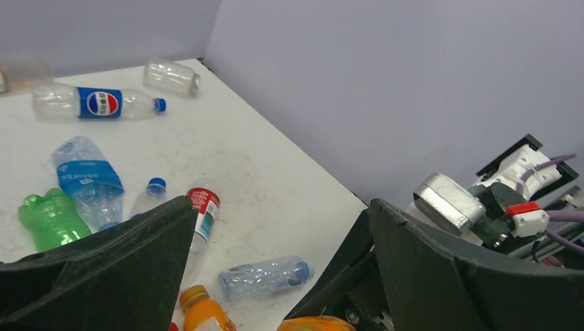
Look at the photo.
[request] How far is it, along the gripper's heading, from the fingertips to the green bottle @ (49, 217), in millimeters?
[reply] 112
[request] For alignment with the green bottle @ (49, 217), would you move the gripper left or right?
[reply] left
